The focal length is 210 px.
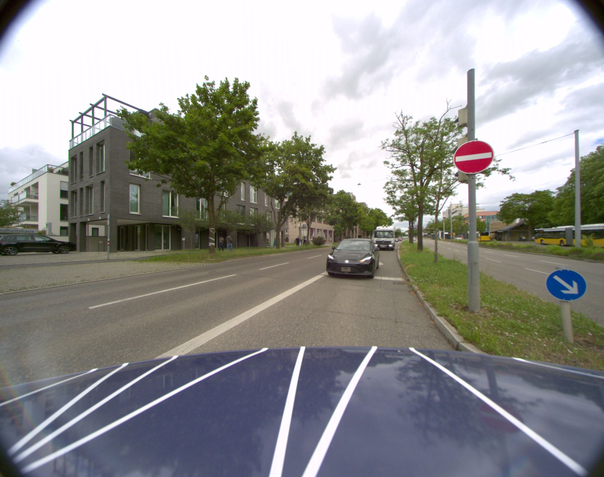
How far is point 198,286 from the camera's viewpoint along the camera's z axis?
707cm

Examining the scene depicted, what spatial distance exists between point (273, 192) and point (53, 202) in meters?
28.7

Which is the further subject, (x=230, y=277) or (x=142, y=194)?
(x=142, y=194)

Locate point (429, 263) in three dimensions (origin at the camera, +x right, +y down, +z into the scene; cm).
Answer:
(707, 126, 1188)

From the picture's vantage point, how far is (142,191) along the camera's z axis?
19291mm

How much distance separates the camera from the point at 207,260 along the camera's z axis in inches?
502

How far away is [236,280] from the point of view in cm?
801

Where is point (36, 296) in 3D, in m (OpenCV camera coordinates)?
(-7.10, 1.48, 5.66)

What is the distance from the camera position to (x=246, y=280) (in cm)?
804

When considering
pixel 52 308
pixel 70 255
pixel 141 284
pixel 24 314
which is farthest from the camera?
pixel 70 255

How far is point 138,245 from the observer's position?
27044 mm

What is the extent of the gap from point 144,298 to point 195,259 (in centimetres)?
778

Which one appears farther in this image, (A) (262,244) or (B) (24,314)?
(A) (262,244)

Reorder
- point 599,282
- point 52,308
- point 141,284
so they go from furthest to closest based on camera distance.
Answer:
point 599,282, point 141,284, point 52,308

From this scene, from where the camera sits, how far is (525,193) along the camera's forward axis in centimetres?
5418

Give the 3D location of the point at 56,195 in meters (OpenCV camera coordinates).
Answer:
(-30.33, -5.51, 26.06)

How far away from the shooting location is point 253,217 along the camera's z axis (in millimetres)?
28449

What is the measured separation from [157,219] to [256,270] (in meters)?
15.8

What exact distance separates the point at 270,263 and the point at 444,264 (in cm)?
961

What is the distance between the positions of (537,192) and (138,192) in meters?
77.3

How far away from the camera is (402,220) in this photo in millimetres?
45888

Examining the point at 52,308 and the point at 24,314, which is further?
the point at 52,308

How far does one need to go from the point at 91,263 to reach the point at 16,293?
8.11 metres
